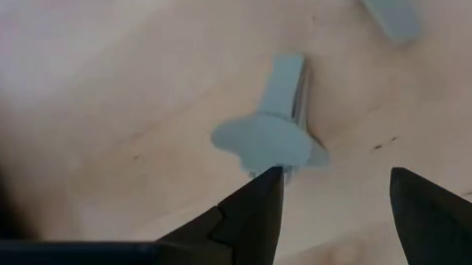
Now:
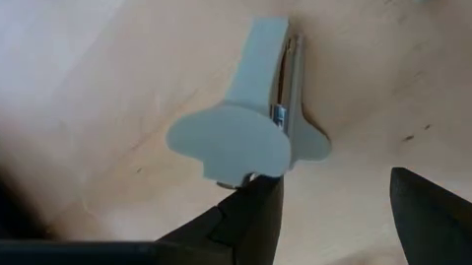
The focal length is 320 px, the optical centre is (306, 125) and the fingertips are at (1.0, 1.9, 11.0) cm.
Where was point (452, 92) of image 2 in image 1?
[413, 114]
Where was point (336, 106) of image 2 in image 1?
[329, 120]
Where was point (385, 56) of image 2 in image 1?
[367, 85]
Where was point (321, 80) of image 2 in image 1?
[319, 100]
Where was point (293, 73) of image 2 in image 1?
[302, 96]
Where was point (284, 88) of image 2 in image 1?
[296, 106]
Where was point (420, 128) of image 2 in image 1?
[387, 140]
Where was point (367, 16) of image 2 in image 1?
[357, 55]
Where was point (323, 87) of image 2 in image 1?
[320, 105]
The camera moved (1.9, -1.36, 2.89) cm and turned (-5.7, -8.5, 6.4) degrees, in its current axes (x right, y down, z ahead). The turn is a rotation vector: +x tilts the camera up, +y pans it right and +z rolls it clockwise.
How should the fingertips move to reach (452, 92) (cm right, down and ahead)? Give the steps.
Match in image 1: (413, 114)
Lens distortion: small
With the camera's turn undone = (413, 114) rotated by (5.7, 8.5, -6.4) degrees = (466, 65)
Parallax in y = 65 - 92 = -27 px
Pixels from centre = 65 - 125 = -60 px
Depth = (focal length × move down - pixels from centre × move ahead) / parallax = (320 × (-1.36) - (-60) × 2.89) / (-27) = (-435.2 - (-173.4)) / (-27) = -261.8 / (-27) = 9.7 cm
Right of the camera = (x - centre x) × depth / focal length = (452 - 306) × 9.7 / 320 = 4.4 cm
Down from the camera = (y - centre y) × depth / focal length = (92 - 125) × 9.7 / 320 = -1.0 cm
From the fingertips = (right, down, depth) - fingertips = (4.4, -1.0, 9.7) - (1.0, 1.9, 11.0) = (3.4, -2.9, -1.3) cm
Would the fingertips close on that exact spot? no
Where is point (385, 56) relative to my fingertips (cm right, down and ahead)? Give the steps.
Match in image 1: (367, 85)
Lens distortion: small
With the camera's turn undone = (367, 85) rotated by (5.7, 8.5, -6.4) degrees = (413, 40)
Parallax in x = 413 - 385 = 28 px
Pixels from centre = 413 - 306 = 107 px
Depth = (focal length × move right - pixels from centre × move ahead) / parallax = (320 × 1.9 - 107 × 2.89) / 28 = (608 - 309.23) / 28 = 298.77 / 28 = 10.7 cm
Right of the camera = (x - centre x) × depth / focal length = (385 - 306) × 10.7 / 320 = 2.6 cm
Down from the camera = (y - centre y) × depth / focal length = (56 - 125) × 10.7 / 320 = -2.3 cm
From the fingertips = (right, down, depth) - fingertips = (2.6, -2.3, 10.7) - (1.0, 1.9, 11.0) = (1.6, -4.2, -0.3) cm
Would the fingertips close on that exact spot? no
